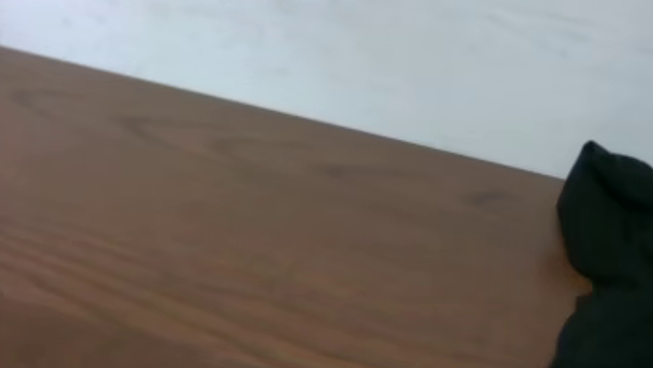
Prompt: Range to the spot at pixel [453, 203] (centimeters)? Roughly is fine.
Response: 52cm

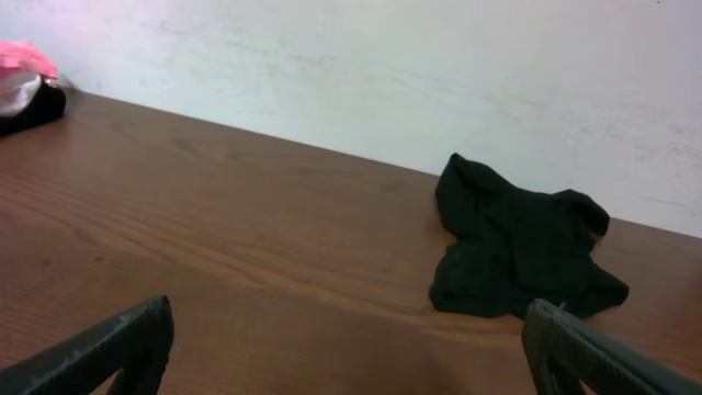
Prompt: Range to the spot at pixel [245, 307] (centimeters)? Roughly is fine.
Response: 31cm

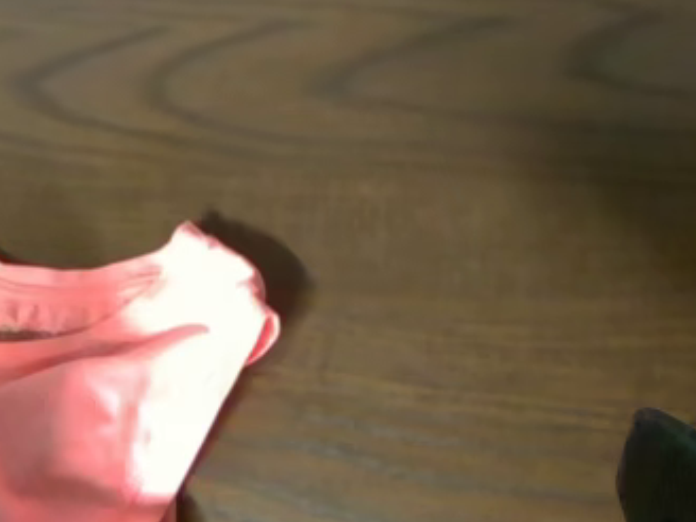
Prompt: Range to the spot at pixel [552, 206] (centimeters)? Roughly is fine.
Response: 34cm

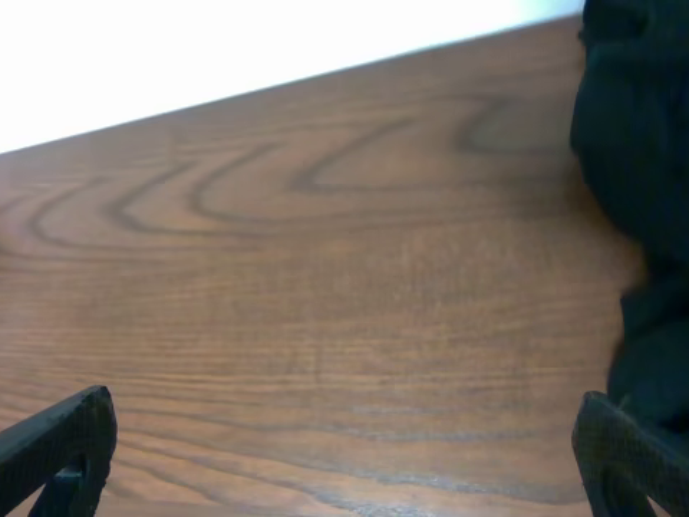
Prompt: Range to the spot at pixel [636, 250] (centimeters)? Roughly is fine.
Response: 29cm

